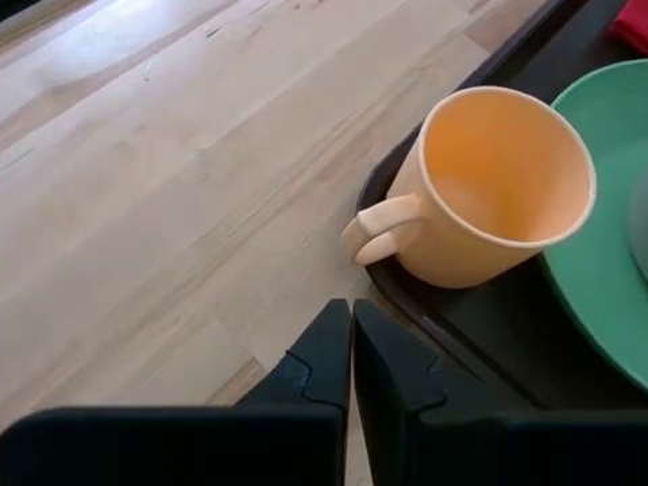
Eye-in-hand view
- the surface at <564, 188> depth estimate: 22.3 centimeters.
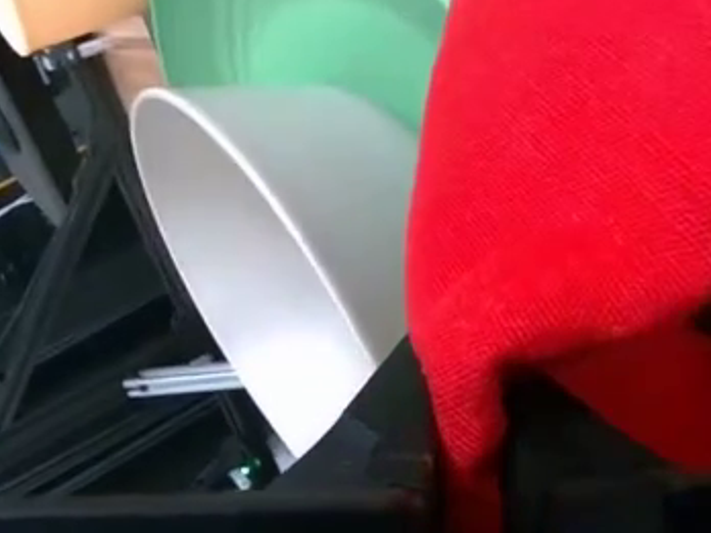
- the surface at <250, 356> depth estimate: 30.3 centimeters.
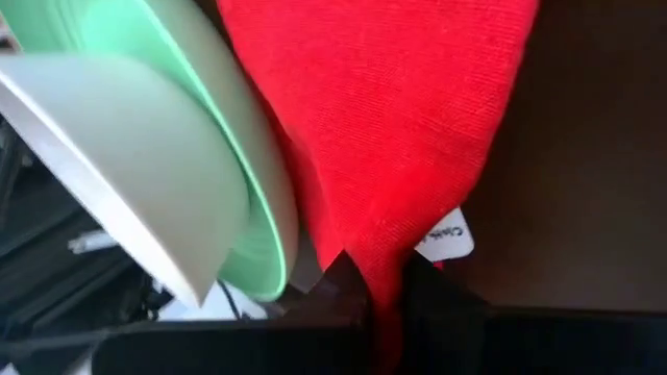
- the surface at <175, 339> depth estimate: 3.4 centimeters.
